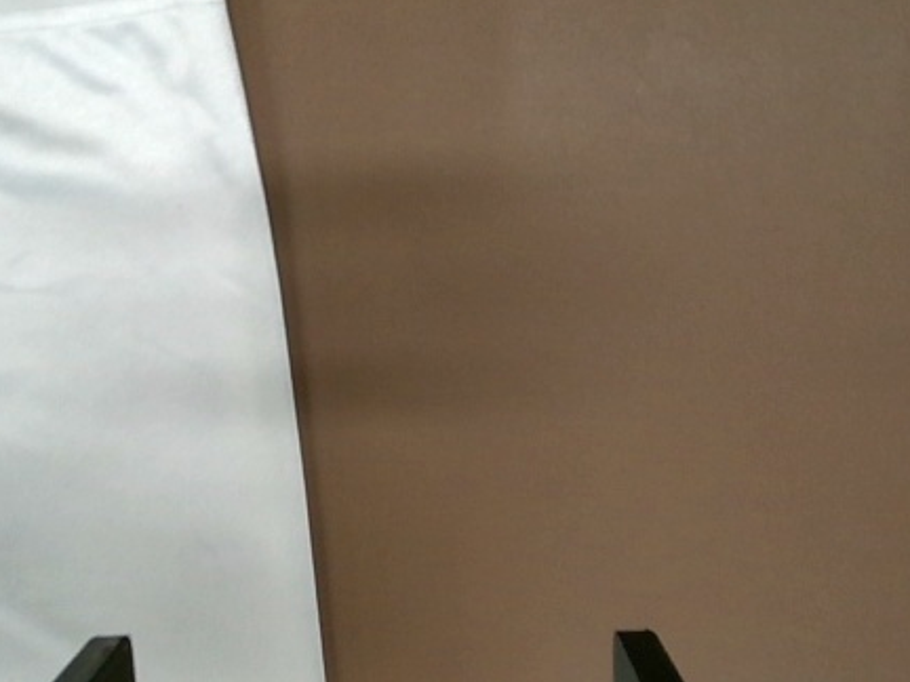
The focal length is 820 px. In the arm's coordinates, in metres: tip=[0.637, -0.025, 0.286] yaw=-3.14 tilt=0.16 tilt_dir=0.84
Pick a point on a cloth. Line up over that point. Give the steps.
Cloth: at (26, 440)
Spot straight below the gripper: (461, 335)
Offset right in the picture: about -0.259 m
Offset up in the picture: about -0.068 m
Picture right, in the arm's axes = (cos(yaw), sin(yaw)) = (cos(-3.14), sin(-3.14)) = (-1.000, -0.002)
Picture up, in the arm's axes = (-sin(yaw), cos(yaw)) = (0.002, -1.000)
Move = offset right * picture right + offset up * picture up = -0.259 * (-1.000, -0.002) + (-0.068) * (0.002, -1.000) = (0.259, 0.069) m
Target = tip + move = (0.637, -0.025) + (0.259, 0.069) = (0.896, 0.044) m
Distance to move = sqrt(0.259^2 + 0.069^2) = 0.268 m
Lined up before moving (within 0.02 m)? 0.268 >= 0.02, so no
